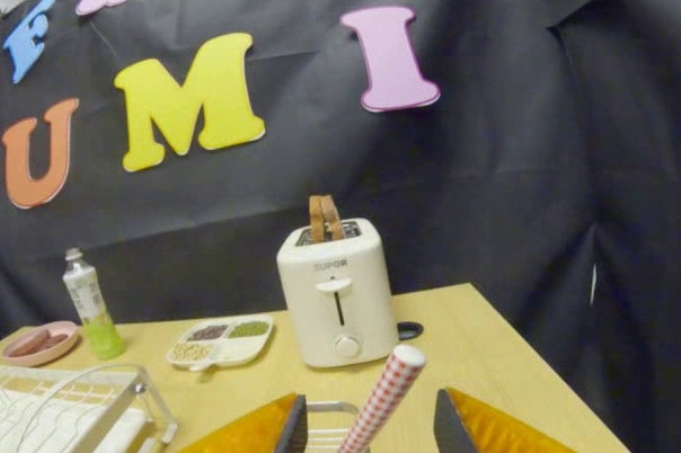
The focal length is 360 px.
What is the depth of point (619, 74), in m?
0.49
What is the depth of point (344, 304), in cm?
39.6
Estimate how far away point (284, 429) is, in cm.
11.2
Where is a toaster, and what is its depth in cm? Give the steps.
Pixel: (333, 269)
Edges: (287, 304), (388, 283)
Span in the image = √((388 - 287)² + (304 - 283)²) = 103 px
Actual span ≈ 11.9 cm
Distance = focal length × actual span / span in the image = 360 × 11.9 / 103 = 41.6 cm
